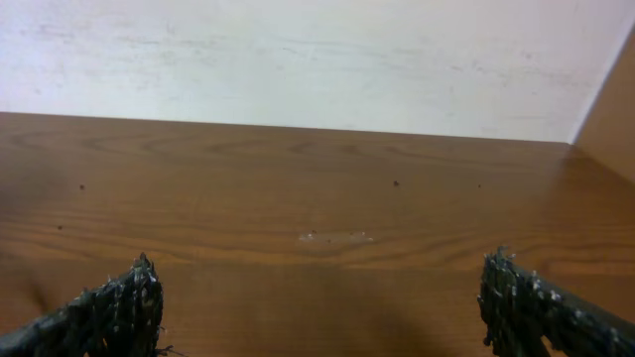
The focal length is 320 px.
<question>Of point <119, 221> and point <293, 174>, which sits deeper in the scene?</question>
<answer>point <293, 174></answer>
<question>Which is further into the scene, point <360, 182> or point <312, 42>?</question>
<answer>point <312, 42></answer>
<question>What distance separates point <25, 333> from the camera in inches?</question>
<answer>2.4</answer>
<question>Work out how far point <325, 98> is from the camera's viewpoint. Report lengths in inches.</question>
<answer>23.2</answer>
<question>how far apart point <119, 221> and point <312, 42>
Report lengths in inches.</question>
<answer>15.5</answer>
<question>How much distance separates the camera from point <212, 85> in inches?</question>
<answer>22.4</answer>
